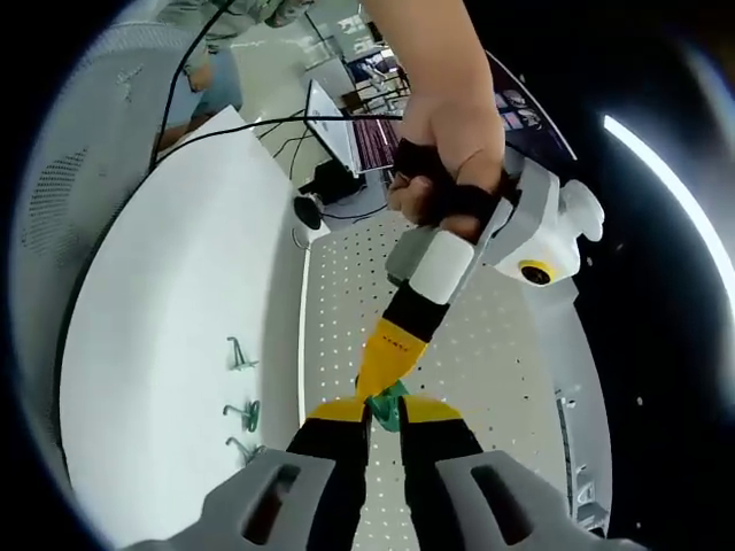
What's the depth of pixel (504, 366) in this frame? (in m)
0.269 meters from the camera.

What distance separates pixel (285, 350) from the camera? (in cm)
I'd say 36.2 centimeters.

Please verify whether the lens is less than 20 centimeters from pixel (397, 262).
Yes

